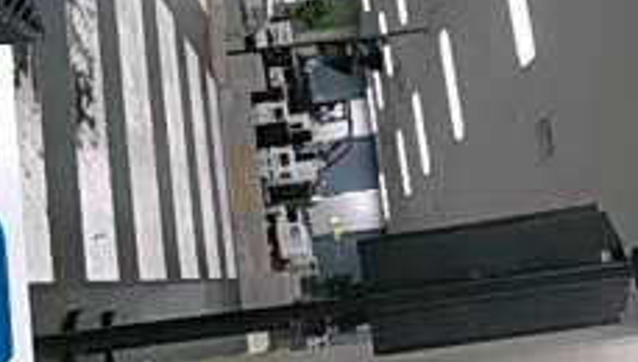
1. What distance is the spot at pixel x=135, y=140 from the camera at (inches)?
140.6 inches
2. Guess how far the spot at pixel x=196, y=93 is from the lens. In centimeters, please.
561.1 centimeters
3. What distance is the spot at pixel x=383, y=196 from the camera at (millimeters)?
8193 millimeters
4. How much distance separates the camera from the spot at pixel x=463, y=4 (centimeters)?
614.7 centimeters
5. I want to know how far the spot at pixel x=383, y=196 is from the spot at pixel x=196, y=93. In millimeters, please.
3415 millimeters
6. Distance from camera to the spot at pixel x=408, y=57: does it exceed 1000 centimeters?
no
